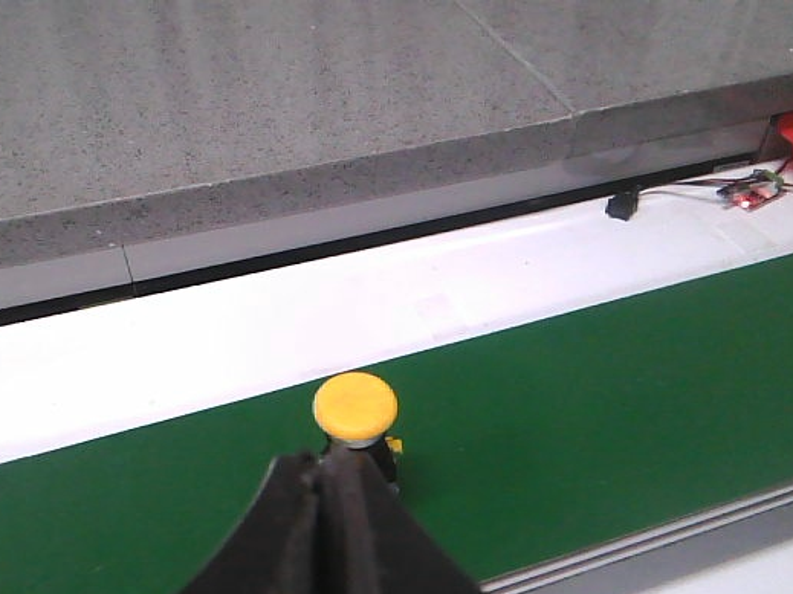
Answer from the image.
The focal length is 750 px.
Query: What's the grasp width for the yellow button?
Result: About 3.5 cm, judging by the image.
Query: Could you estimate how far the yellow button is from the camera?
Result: 31.3 cm, roughly.
